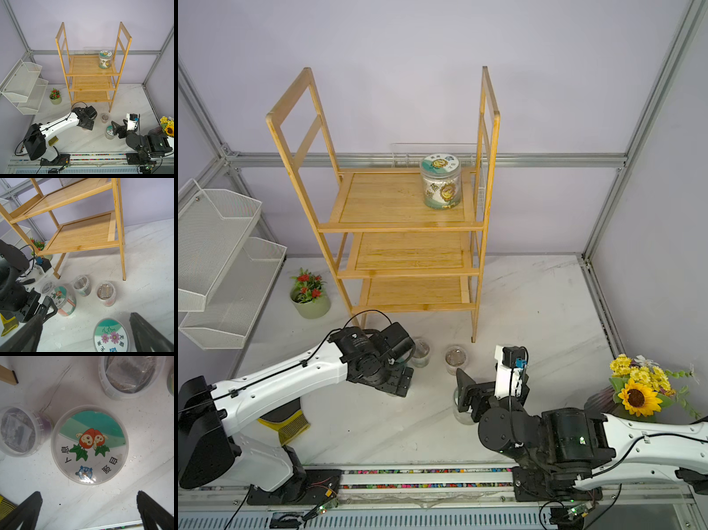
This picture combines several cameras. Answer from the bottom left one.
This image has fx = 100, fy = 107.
end effector centering move for the strawberry jar at (90, 444): Left 1 millimetre / up 38 millimetres
estimated depth of the strawberry jar at (90, 444): 104 millimetres
